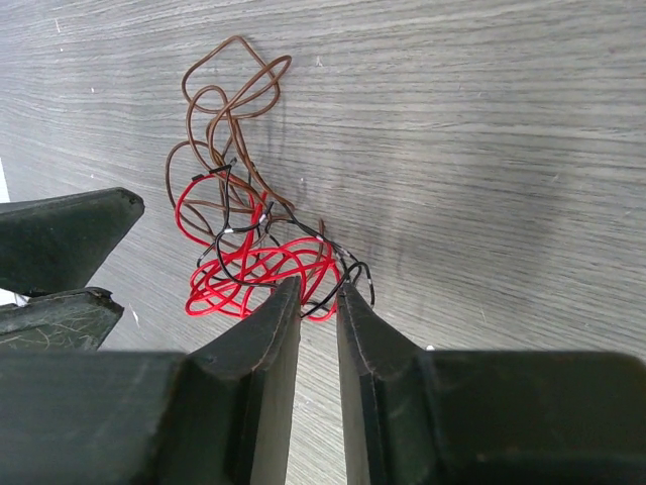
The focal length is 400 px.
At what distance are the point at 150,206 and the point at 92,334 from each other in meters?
0.18

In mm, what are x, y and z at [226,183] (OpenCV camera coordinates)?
(-52, -31, 209)

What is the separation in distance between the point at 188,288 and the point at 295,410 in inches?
4.38

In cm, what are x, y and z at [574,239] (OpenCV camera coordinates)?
(7.8, -0.1, 12.3)

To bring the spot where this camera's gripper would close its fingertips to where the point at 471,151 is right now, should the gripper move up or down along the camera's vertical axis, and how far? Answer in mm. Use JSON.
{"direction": "up", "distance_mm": 49}

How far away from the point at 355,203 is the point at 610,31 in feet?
0.33

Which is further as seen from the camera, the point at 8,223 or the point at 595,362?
the point at 8,223

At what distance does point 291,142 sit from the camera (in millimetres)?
186

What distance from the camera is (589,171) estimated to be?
0.12 meters

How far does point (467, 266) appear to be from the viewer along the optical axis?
146 millimetres

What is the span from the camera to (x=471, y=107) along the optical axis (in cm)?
13.2

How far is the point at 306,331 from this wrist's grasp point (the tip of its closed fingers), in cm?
6.8

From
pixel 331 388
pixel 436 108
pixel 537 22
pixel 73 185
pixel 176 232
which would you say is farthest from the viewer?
pixel 73 185

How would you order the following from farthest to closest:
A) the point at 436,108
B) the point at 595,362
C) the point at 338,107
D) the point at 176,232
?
the point at 176,232 → the point at 338,107 → the point at 436,108 → the point at 595,362

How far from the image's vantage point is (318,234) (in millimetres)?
183

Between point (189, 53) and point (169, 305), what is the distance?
7.05 inches

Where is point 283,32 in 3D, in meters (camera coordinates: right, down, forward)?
(-0.018, -0.093, 0.174)

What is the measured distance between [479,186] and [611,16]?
0.06 meters

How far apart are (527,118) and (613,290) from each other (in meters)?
0.06

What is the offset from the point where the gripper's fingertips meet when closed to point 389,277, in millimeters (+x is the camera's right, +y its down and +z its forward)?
(30, -3, 20)

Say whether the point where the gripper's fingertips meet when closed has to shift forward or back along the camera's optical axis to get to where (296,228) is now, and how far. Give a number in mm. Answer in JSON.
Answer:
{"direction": "forward", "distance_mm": 47}

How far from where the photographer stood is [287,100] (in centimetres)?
18.2

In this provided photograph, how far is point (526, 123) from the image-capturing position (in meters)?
0.12

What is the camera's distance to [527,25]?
0.12 meters

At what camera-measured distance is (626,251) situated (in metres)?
0.12

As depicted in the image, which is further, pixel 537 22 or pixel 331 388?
pixel 331 388

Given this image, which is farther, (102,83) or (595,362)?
(102,83)
